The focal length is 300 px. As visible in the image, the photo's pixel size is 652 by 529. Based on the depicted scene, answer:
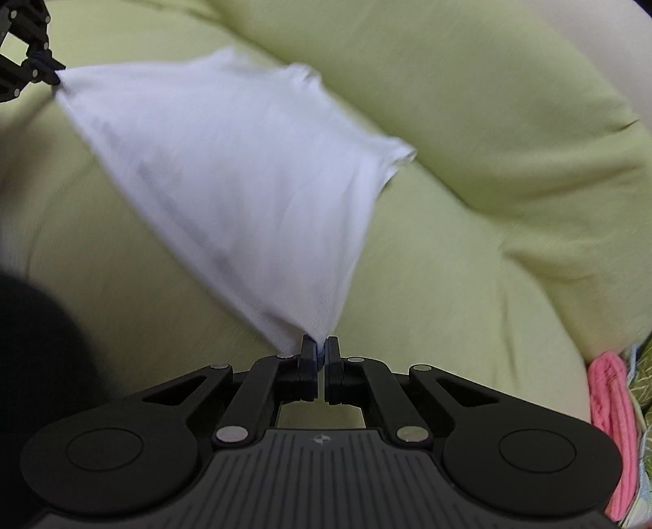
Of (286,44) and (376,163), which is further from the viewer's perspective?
(286,44)

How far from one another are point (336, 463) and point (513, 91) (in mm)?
570

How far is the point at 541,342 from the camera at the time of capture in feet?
1.360

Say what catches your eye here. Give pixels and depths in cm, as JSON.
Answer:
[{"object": "sofa cover", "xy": [448, 269], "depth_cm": 34.8}]

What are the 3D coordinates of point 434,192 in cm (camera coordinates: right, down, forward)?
(18.5, -15.3, 49.1)

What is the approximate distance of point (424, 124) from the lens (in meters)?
0.478

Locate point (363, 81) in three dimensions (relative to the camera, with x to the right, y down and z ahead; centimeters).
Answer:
(6.5, -36.7, 47.0)

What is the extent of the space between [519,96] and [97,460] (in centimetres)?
60.8

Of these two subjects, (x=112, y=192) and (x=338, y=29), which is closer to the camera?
(x=112, y=192)

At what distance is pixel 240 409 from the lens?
67 millimetres

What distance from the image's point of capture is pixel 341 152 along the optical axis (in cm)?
30.5

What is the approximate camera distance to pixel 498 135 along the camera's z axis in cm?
42.9

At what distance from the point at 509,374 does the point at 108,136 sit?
0.466 meters

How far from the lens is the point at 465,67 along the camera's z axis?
1.248 ft

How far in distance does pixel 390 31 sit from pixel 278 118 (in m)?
0.324

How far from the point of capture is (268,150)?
0.249 m

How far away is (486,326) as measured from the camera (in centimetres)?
33.1

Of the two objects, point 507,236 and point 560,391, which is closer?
point 560,391
